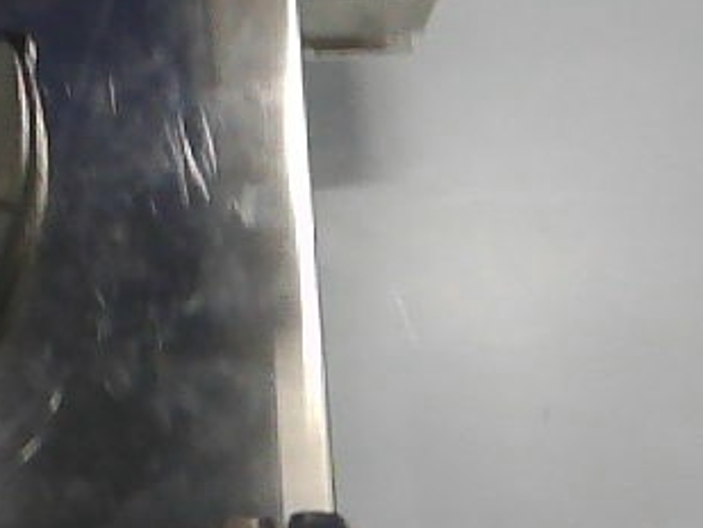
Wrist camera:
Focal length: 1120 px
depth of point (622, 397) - 106.5 centimeters
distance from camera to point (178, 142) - 30.2 centimeters
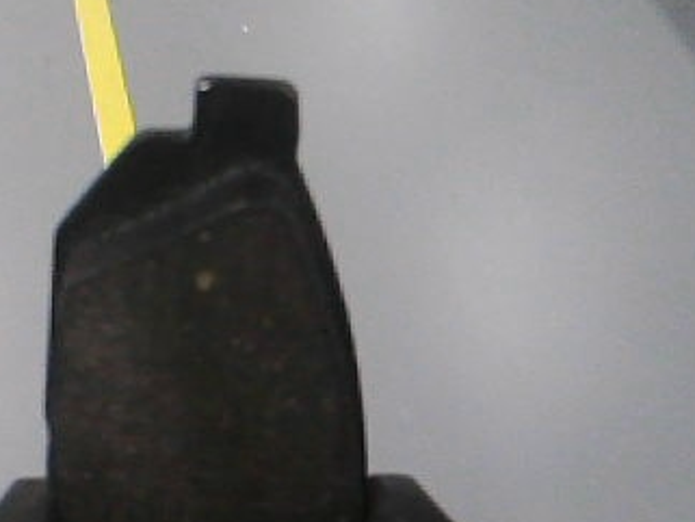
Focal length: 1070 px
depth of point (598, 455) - 133.1 centimeters
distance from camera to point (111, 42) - 174.5 centimeters
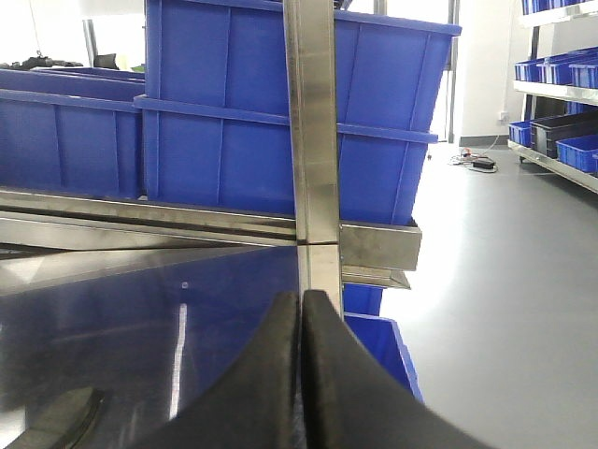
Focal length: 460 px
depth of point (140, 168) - 81.3 centimeters
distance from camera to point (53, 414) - 34.4 centimeters
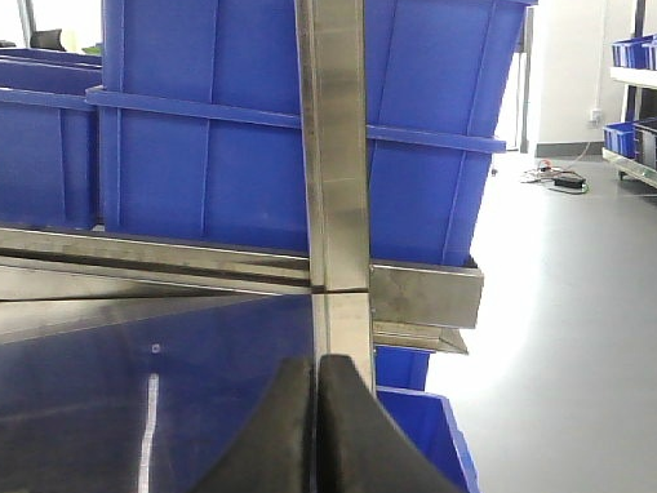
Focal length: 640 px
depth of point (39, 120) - 76.3 centimeters
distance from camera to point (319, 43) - 59.8 centimeters
